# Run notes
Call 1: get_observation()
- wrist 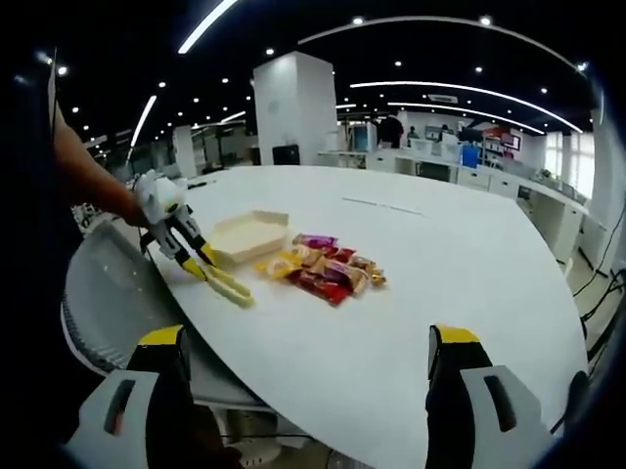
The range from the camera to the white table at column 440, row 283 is 28cm.
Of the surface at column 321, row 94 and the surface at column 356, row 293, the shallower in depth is the surface at column 356, row 293.
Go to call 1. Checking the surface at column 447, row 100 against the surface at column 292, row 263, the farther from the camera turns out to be the surface at column 447, row 100.
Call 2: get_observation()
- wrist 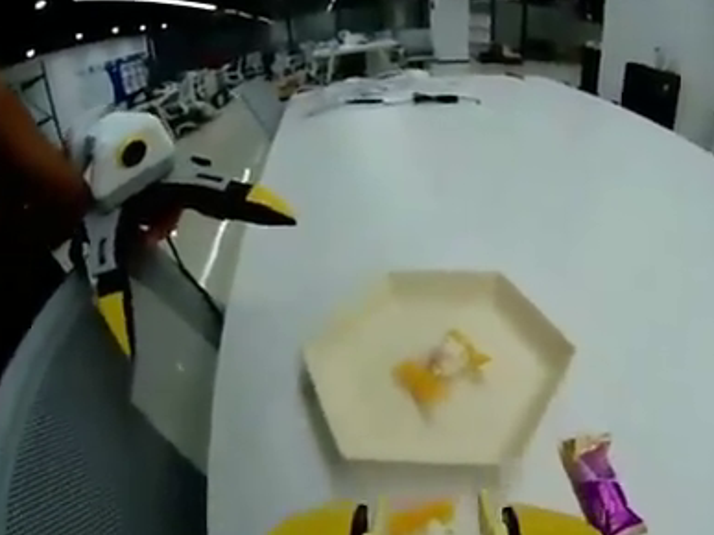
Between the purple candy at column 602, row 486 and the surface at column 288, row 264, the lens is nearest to the purple candy at column 602, row 486.
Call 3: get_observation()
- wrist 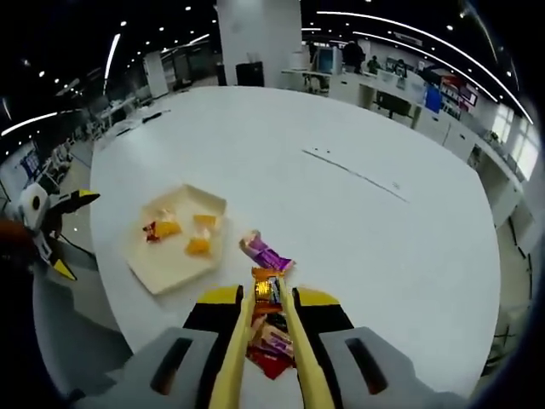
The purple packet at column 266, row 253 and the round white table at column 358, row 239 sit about 16cm from each other.
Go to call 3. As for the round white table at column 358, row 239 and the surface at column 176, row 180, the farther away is the surface at column 176, row 180.
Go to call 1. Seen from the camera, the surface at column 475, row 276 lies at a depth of 27cm.
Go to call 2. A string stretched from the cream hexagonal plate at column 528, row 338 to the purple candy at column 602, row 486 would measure 15cm.
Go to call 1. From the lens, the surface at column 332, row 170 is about 124cm away.
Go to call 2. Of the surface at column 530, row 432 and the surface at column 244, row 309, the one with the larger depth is the surface at column 244, row 309.
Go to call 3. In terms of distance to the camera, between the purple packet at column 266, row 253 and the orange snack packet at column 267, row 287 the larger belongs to the purple packet.
